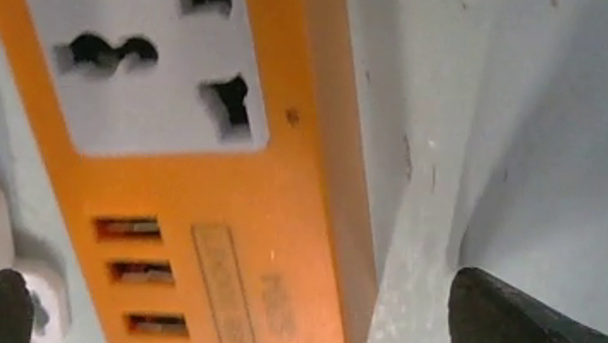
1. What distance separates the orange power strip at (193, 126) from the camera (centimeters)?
Around 11.4 cm.
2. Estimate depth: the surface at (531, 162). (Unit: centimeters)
Around 13.9 cm.
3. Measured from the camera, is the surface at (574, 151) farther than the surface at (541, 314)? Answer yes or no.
Yes.
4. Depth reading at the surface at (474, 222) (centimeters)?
Around 14.9 cm.
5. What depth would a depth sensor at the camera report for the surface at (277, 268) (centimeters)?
Around 12.5 cm.
